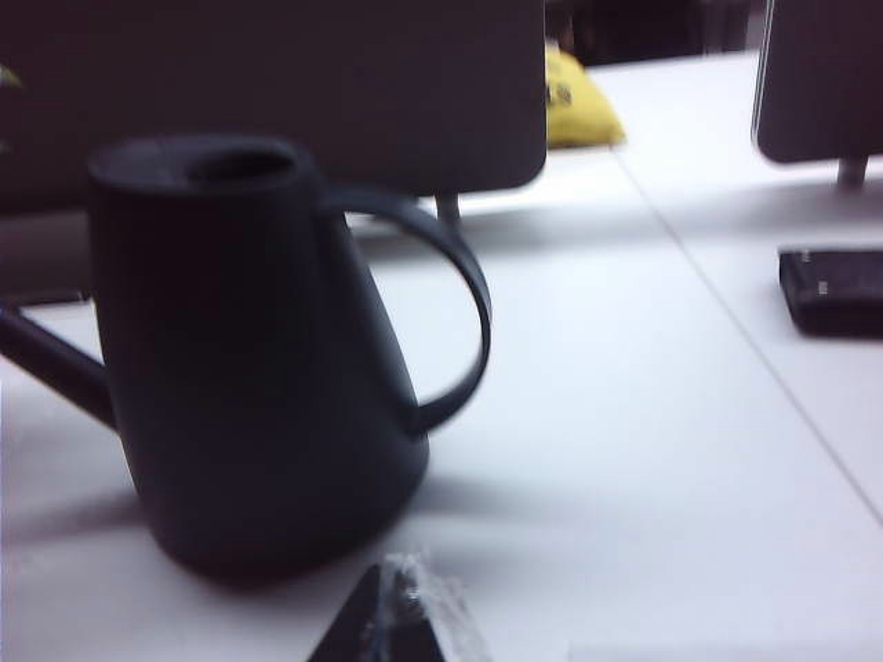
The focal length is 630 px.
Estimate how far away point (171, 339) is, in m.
0.24
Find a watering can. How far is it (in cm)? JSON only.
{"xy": [255, 359], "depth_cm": 24.6}
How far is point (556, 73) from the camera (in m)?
0.83
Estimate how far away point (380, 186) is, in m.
0.63
